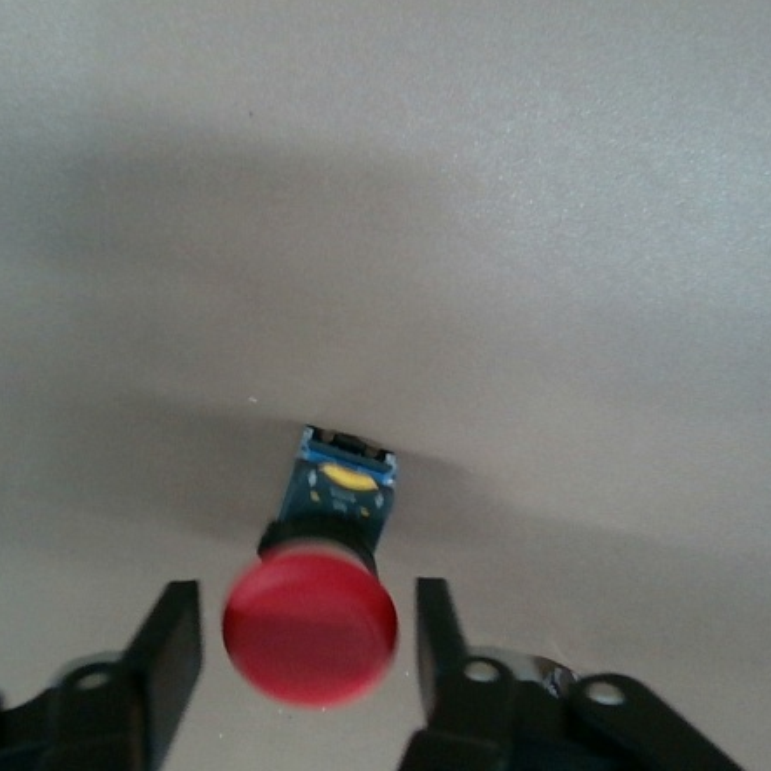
the red button observed depth: 142mm
